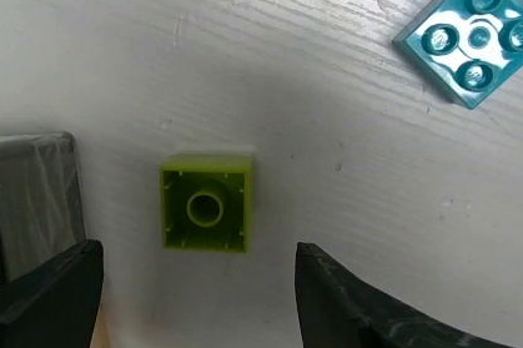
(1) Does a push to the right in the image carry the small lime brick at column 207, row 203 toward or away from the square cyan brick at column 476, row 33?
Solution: toward
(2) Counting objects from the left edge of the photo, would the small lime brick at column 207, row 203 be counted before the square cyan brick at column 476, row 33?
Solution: yes
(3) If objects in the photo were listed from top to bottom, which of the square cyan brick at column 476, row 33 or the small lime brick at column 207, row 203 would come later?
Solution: the small lime brick
